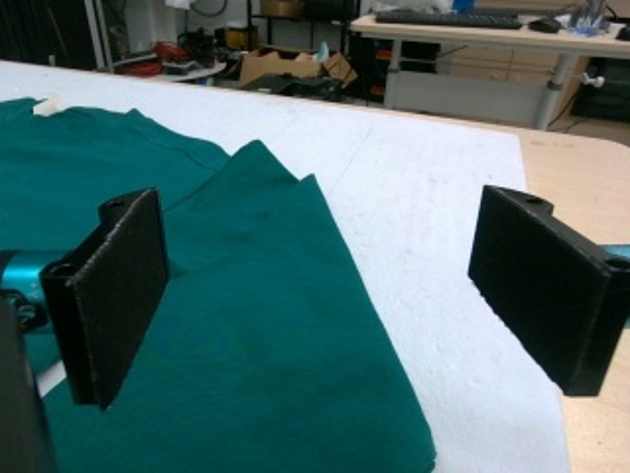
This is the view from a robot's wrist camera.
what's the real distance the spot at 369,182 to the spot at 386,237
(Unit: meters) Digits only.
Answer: 0.069
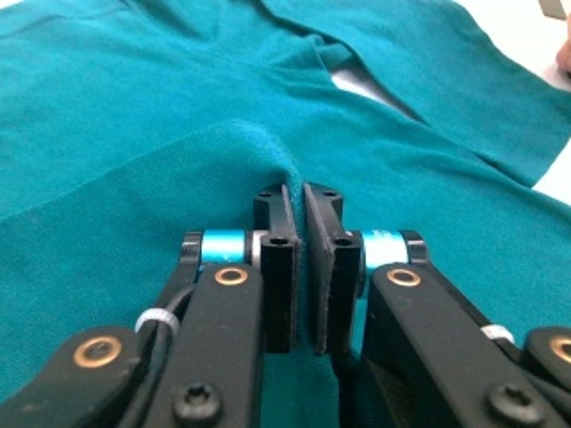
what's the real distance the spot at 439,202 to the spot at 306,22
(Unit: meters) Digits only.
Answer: 0.140
